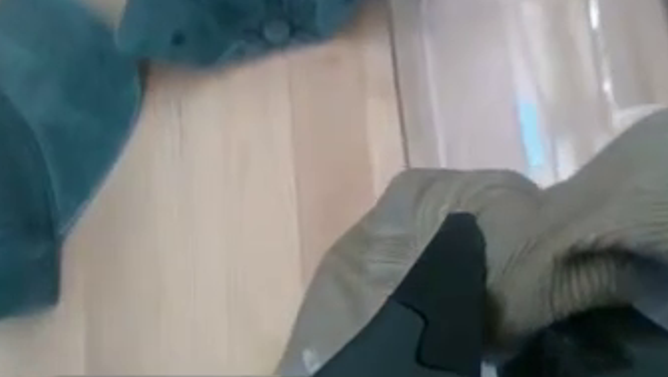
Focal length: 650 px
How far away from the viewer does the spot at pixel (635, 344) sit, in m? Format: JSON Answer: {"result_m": 0.062}
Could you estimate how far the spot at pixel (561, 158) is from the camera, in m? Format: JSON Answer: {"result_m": 0.368}
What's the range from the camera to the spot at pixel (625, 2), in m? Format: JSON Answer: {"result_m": 0.373}
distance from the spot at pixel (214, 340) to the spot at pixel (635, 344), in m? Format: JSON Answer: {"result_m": 0.364}
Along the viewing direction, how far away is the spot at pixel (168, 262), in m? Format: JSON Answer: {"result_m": 0.420}
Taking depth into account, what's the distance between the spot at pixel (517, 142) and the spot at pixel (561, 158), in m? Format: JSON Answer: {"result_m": 0.027}
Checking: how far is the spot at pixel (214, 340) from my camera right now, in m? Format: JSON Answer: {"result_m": 0.404}
